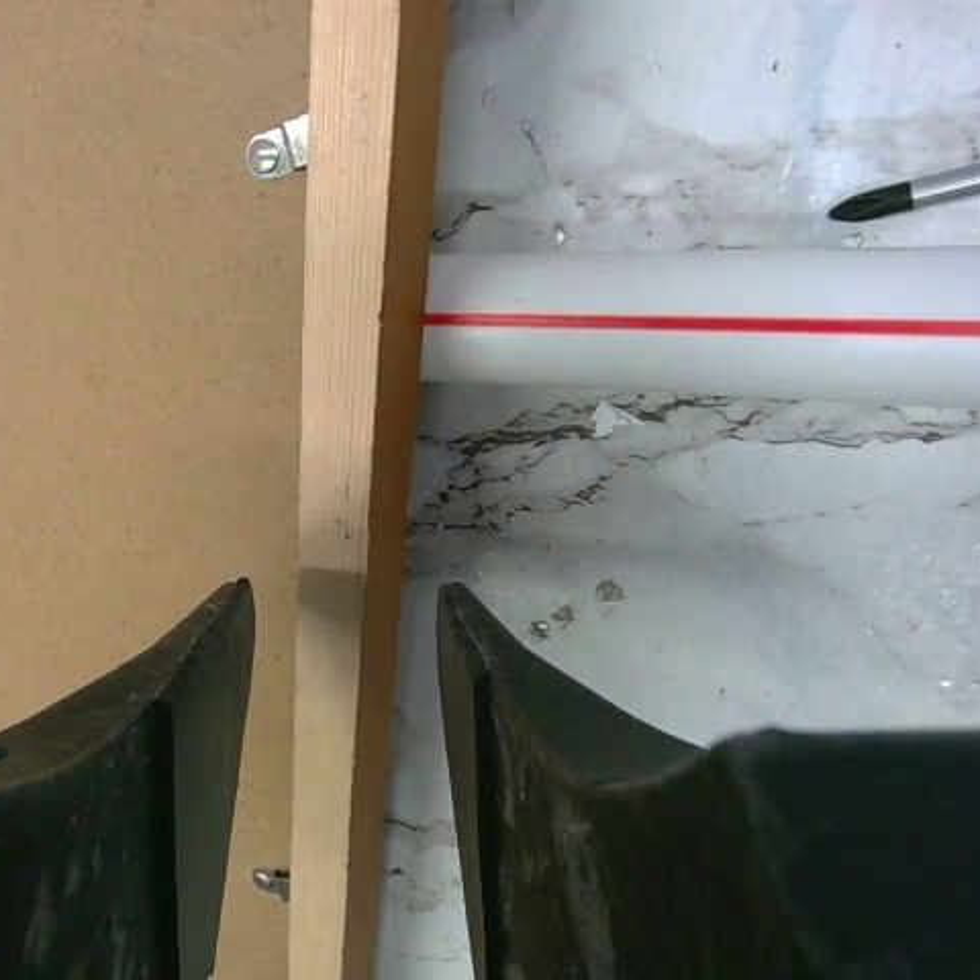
Operator: What's the sideways correction so the jaws line up with the white pipe at x=854, y=325 (m)? No need to be exact.
Robot: 0.08 meters to the right
Operator: What's the straight-line gap from fingertip to the small metal clip at x=278, y=152 (m)? No need to be exact.
Robot: 0.09 meters
Operator: With 0.027 meters more along my pointing direction, would I still be short of the white pipe at x=854, y=325? Write 1 for yes and 0 for no.
Robot: 0
